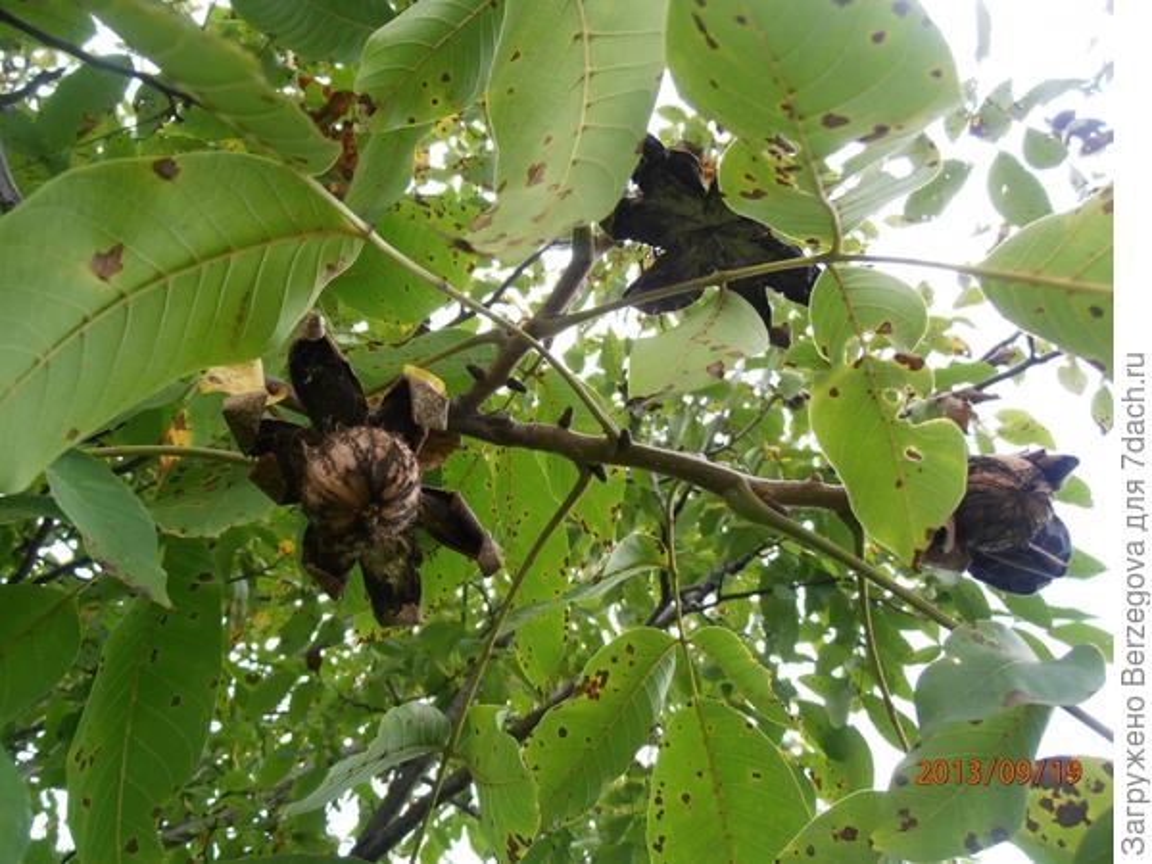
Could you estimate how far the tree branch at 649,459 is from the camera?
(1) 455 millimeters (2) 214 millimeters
(1)
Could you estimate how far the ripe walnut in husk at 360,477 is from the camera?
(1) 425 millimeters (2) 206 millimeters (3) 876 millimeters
(1)
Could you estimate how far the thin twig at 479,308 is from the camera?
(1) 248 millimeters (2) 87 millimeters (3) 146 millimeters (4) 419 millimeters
(4)
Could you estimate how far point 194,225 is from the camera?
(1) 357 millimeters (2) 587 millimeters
(1)
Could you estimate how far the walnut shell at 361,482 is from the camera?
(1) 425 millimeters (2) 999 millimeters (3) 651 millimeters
(1)
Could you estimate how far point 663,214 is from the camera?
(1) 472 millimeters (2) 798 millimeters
(1)
